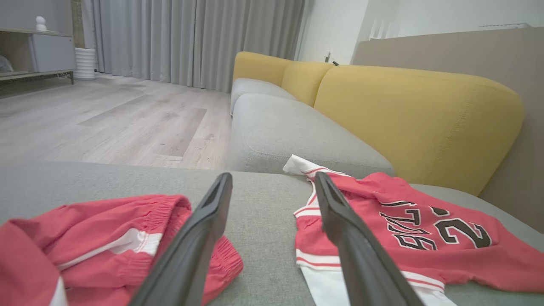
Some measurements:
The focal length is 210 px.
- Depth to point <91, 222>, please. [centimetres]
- 17 cm
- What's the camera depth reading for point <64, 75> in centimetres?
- 224 cm
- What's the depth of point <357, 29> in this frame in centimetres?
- 167 cm
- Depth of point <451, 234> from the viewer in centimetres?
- 28 cm
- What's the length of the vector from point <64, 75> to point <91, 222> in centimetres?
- 322 cm
